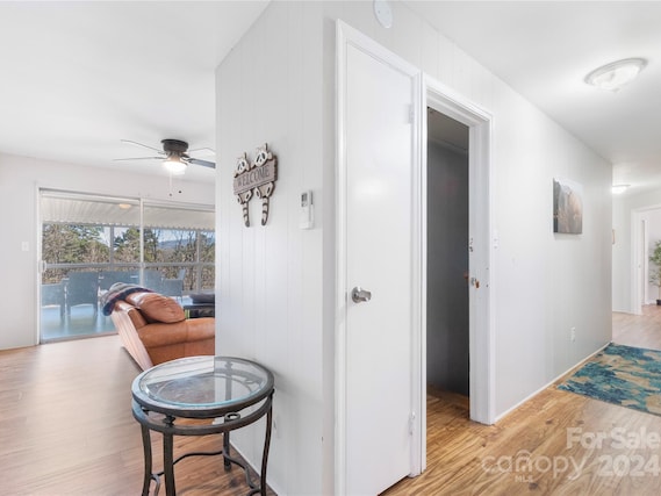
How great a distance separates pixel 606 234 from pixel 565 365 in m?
2.00

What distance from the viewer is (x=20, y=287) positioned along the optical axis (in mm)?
4070

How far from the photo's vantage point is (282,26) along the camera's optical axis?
5.09 feet

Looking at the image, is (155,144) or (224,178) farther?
(155,144)

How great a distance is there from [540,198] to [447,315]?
48.4 inches

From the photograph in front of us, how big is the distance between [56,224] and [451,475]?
5.52 metres

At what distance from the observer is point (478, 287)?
2.25 metres

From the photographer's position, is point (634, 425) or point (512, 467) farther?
point (634, 425)

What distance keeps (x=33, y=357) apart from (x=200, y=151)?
10.0ft

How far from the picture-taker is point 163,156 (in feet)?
12.8

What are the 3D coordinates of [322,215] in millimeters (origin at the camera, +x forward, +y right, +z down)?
(1350, -36, -133)

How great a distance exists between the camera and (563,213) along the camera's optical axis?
3.13 meters

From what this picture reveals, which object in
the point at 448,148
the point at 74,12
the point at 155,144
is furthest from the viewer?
the point at 155,144

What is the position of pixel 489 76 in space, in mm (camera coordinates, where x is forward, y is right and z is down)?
(2281, 1063, -1156)

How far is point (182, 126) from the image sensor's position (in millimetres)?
3199

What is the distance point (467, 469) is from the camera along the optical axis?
1793 mm

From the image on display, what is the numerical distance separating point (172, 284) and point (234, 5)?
497 centimetres

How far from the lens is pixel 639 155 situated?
423 cm

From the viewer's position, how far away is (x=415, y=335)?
68.0 inches

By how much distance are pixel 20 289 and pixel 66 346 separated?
0.94 metres

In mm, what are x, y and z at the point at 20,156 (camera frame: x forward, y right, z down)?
(4065, -3988, -1181)

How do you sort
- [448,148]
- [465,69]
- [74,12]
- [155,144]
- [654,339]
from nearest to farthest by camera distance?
[74,12] → [465,69] → [448,148] → [155,144] → [654,339]

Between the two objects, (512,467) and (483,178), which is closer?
(512,467)
